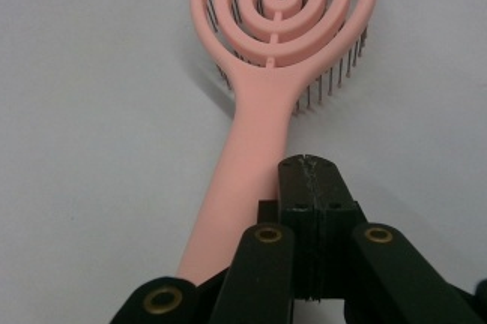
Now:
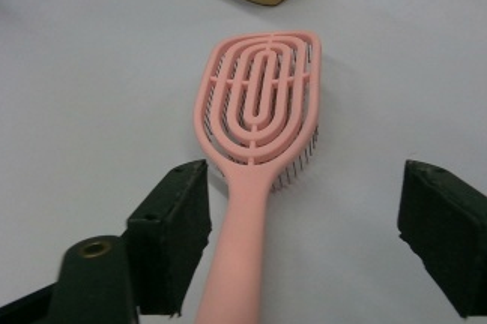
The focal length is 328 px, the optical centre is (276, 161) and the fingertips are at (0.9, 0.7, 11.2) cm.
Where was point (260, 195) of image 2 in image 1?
[281, 108]
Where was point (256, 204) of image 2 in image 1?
[274, 119]
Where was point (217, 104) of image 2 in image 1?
out of view
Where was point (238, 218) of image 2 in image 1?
[246, 135]
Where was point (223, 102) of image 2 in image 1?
out of view
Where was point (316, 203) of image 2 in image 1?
[351, 134]
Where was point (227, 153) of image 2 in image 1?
[237, 50]
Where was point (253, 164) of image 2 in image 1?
[273, 66]
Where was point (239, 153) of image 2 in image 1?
[255, 50]
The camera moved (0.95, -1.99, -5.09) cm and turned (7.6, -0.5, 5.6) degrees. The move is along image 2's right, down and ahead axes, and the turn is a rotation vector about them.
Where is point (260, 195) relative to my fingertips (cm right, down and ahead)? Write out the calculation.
In image 1: (281, 108)
Lens distortion: small
Corrected for the turn = (281, 108) rotated by (-7.6, 0.5, -5.6) degrees = (281, 152)
Parallax in y = 152 - 195 = -43 px
Pixels from centre = 152 - 161 = -9 px
Depth = (focal length * move down - pixels from centre * move ahead) / parallax = (328 * (-1.99) - (-9) * (-5.09)) / (-43) = (-652.72 - 45.81) / (-43) = -698.53 / (-43) = 16.2 cm
Right of the camera = (x - centre x) * depth / focal length = (260 - 276) * 16.2 / 328 = -0.8 cm
Down from the camera = (y - centre y) * depth / focal length = (195 - 161) * 16.2 / 328 = 1.7 cm
From the fingertips = (right, down, depth) - fingertips = (-0.8, 1.7, 16.2) - (0.9, 0.7, 11.2) = (-1.7, 1.0, 5.0) cm
Between the fingers? no
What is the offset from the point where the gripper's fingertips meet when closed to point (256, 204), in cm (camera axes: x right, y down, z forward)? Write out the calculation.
In image 1: (274, 119)
Lens distortion: small
Corrected for the turn = (274, 119) rotated by (-7.6, 0.5, -5.6) degrees = (275, 163)
Parallax in y = 163 - 204 = -41 px
Pixels from centre = 163 - 161 = 2 px
Depth = (focal length * move down - pixels from centre * move ahead) / parallax = (328 * (-1.99) - 2 * (-5.09)) / (-41) = (-652.72 - (-10.18)) / (-41) = -642.54 / (-41) = 15.7 cm
Right of the camera = (x - centre x) * depth / focal length = (256 - 276) * 15.7 / 328 = -1.0 cm
Down from the camera = (y - centre y) * depth / focal length = (204 - 161) * 15.7 / 328 = 2.1 cm
From the fingertips = (right, down, depth) - fingertips = (-1.0, 2.1, 15.7) - (0.9, 0.7, 11.2) = (-1.9, 1.4, 4.5) cm
Between the fingers? no
